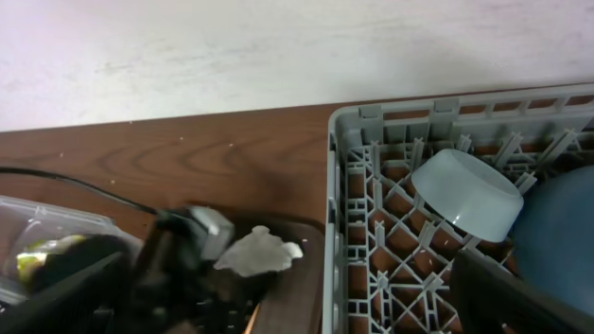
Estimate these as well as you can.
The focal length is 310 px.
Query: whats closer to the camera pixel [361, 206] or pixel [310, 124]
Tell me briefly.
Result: Of pixel [310, 124] and pixel [361, 206], the one nearer the lens is pixel [361, 206].
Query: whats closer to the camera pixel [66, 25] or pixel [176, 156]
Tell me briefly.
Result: Of pixel [176, 156] and pixel [66, 25], the one nearer the lens is pixel [66, 25].
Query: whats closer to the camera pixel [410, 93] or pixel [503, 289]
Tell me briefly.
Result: Of pixel [503, 289] and pixel [410, 93], the one nearer the lens is pixel [503, 289].
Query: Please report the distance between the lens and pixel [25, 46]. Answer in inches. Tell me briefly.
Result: Seen from the camera, pixel [25, 46] lies at a depth of 20.4 in.
